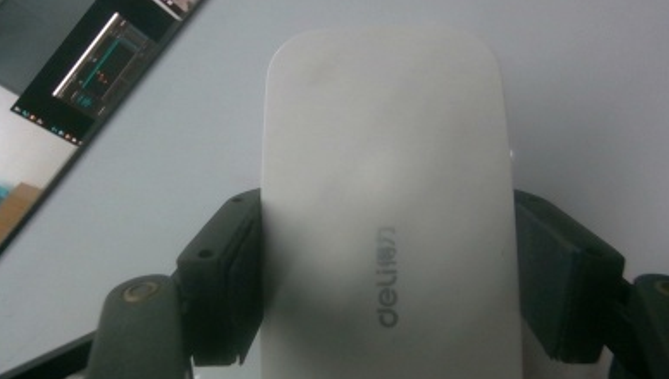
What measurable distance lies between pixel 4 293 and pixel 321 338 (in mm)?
115

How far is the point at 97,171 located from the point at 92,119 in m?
1.662

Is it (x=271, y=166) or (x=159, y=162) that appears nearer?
(x=271, y=166)

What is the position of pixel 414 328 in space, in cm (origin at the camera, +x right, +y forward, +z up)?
(1.9, 8.5, -3.2)

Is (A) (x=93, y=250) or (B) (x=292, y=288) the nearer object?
(B) (x=292, y=288)

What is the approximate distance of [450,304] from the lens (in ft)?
0.281

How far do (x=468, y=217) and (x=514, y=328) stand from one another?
0.090ft

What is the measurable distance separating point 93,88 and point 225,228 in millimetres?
1708

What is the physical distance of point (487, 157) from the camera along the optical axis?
0.296 ft

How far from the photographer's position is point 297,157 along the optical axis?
0.093m

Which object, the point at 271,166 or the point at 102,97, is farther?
the point at 102,97

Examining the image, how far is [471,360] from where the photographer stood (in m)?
0.084

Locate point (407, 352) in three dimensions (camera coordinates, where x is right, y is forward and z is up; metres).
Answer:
(0.017, 0.085, -0.037)

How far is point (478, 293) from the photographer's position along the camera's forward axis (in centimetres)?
8.6

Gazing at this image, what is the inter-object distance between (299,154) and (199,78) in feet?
0.207

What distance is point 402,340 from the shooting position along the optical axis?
0.085m

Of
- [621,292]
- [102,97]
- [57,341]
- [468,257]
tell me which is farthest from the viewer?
[102,97]

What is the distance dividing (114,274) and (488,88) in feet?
0.420

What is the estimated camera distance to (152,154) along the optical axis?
0.130 meters

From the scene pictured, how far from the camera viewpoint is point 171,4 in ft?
4.866

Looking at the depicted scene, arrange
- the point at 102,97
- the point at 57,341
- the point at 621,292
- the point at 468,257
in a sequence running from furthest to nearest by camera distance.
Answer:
the point at 102,97, the point at 57,341, the point at 468,257, the point at 621,292

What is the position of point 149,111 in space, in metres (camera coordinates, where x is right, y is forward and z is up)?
(-0.064, 0.131, 0.027)

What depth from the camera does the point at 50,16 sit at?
2.605 metres
